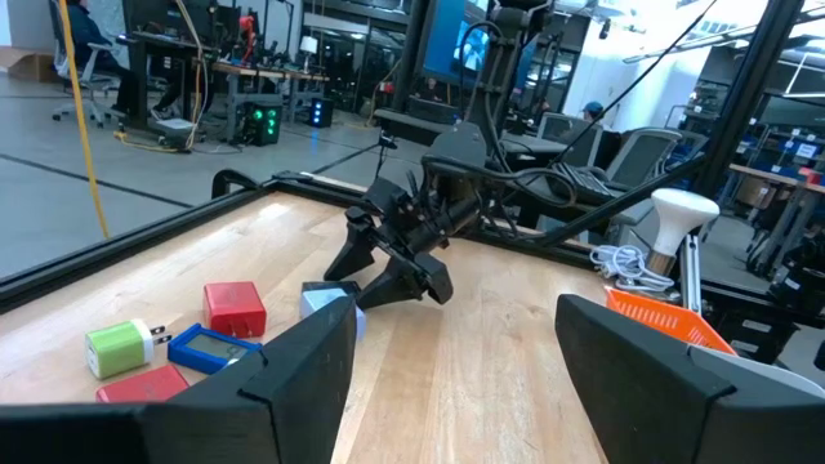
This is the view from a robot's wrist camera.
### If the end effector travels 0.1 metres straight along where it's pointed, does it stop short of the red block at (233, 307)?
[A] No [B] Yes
B

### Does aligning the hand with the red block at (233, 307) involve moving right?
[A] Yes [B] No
B

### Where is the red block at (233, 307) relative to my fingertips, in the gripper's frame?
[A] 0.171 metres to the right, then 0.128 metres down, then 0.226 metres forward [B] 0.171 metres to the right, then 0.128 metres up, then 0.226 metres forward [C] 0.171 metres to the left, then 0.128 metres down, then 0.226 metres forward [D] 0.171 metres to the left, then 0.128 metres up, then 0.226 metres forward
C

